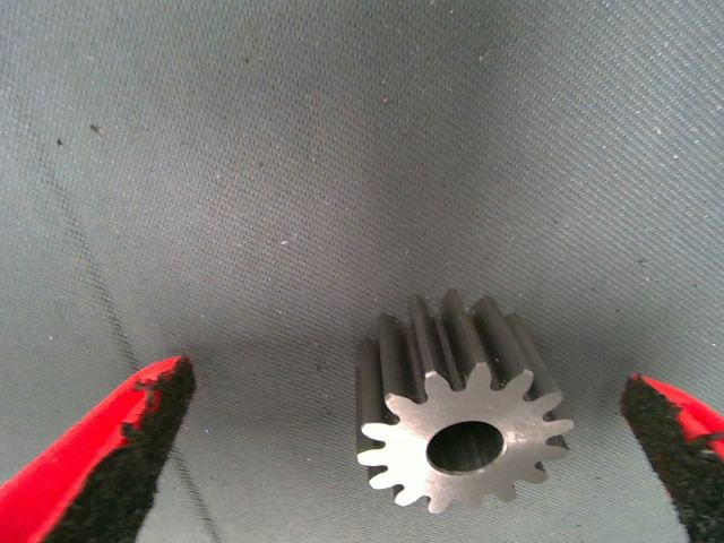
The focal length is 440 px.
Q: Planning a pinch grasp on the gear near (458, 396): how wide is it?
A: 0.038 metres
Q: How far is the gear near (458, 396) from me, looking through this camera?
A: 0.074 metres
